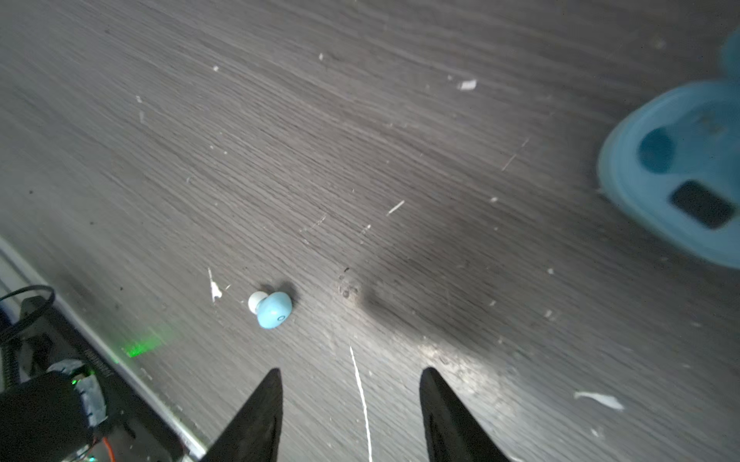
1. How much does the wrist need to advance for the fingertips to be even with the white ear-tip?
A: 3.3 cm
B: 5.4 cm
B
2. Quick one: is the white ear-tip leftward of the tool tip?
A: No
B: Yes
B
